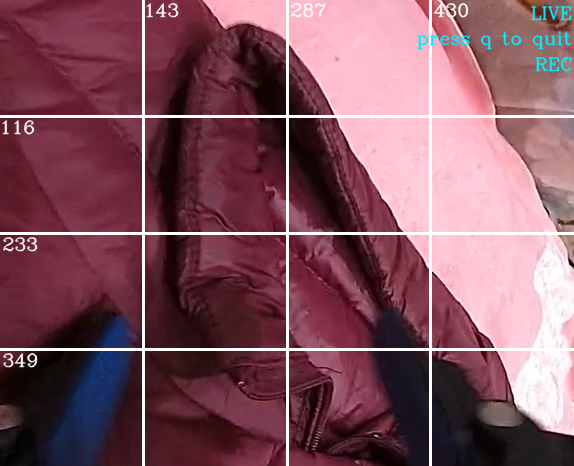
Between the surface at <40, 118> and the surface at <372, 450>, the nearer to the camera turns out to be the surface at <40, 118>.
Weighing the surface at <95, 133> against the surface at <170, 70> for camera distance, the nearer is the surface at <95, 133>.
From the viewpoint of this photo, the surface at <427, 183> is 28 centimeters away.
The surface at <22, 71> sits 11 centimeters from the camera.
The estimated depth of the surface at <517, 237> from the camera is 40 centimeters.
